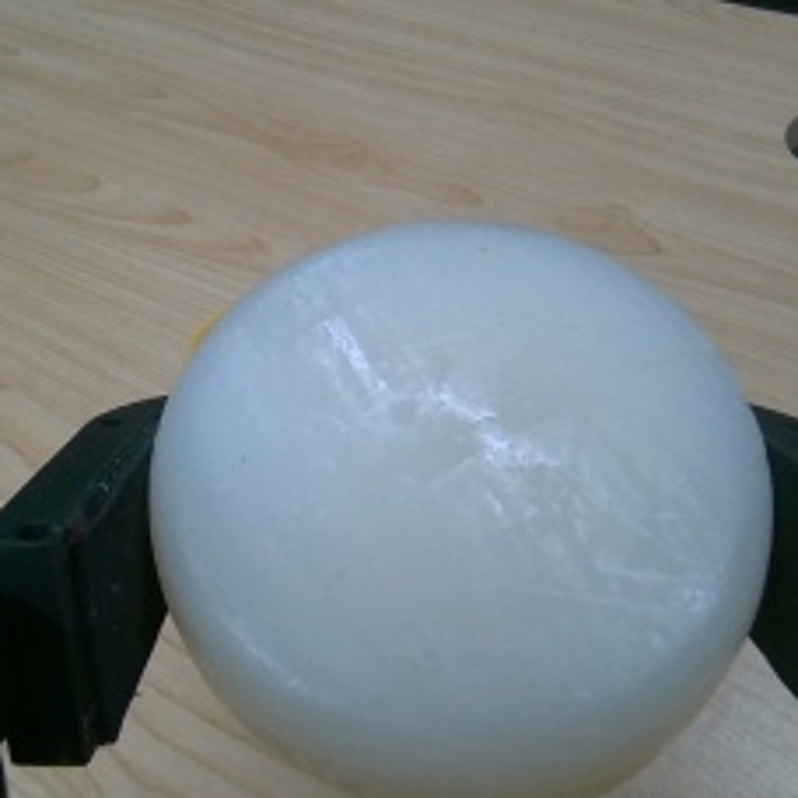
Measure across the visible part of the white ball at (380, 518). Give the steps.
Actual size ≈ 6.4 cm
Opposite edges: (152, 518), (768, 518)
Size in pixels = 768 - 152 = 616 px
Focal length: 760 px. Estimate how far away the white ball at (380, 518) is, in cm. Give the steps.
Distance = focal length × actual size / size in pixels = 760 × 6.4 / 616 = 7.9 cm
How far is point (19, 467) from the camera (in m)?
0.23
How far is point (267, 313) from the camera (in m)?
0.08
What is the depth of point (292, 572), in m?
0.07
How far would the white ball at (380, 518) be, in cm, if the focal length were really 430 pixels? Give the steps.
Distance = focal length × actual size / size in pixels = 430 × 6.4 / 616 = 4.5 cm
